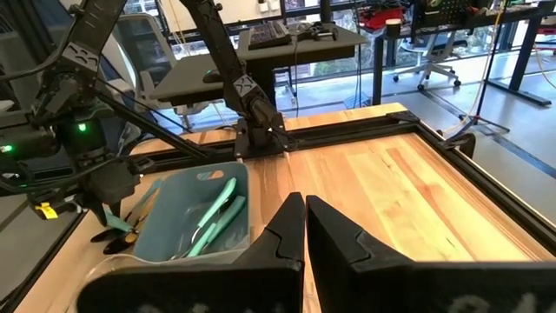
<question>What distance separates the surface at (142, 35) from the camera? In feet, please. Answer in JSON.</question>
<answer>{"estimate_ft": 6.5}</answer>
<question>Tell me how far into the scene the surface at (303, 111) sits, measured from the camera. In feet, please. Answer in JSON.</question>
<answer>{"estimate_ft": 9.5}</answer>
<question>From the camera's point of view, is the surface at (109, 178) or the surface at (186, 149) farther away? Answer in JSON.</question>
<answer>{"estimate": "surface at (186, 149)"}</answer>
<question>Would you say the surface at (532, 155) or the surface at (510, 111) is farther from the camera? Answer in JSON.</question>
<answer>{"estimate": "surface at (510, 111)"}</answer>
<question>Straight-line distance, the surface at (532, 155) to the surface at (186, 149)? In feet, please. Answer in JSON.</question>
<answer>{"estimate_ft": 7.6}</answer>
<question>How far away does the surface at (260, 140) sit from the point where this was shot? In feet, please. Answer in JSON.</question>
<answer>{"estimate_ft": 2.1}</answer>
